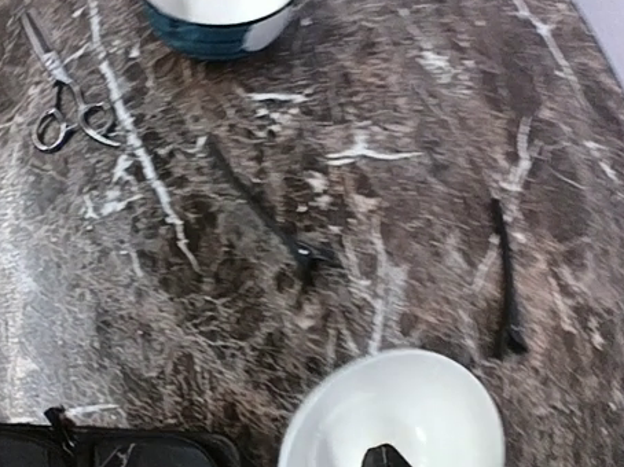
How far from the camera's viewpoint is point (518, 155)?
0.361 meters

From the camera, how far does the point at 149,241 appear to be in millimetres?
280

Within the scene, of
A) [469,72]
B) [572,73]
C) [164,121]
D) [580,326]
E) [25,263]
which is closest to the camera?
[25,263]

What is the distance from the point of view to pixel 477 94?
14.63 inches

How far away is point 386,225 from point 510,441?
0.176 meters

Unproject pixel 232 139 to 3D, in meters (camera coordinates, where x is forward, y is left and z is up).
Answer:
(0.313, 0.053, 0.064)

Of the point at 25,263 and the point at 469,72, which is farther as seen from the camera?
the point at 469,72

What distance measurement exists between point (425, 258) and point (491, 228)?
0.062m

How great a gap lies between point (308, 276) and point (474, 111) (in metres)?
0.199

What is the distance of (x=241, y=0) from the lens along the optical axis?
12.38 inches

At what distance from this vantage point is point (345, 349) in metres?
0.286

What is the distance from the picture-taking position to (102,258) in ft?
0.888

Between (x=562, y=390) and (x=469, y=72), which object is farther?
(x=469, y=72)

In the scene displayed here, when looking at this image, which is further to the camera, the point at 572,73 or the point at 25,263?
the point at 572,73

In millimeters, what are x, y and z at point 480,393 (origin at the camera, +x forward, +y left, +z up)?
(230, -90, -84)

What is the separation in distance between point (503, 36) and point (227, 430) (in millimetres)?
412

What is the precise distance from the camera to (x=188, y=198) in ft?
0.964

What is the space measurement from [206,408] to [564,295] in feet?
0.897

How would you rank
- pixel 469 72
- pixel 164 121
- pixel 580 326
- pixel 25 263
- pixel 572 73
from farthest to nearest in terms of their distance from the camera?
pixel 572 73 > pixel 469 72 > pixel 580 326 > pixel 164 121 > pixel 25 263

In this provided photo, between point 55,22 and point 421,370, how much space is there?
36.5 cm

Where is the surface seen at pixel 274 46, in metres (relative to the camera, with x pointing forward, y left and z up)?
(0.345, 0.027, 0.145)

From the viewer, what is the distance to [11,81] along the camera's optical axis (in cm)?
29.2

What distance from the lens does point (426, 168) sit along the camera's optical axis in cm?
33.7
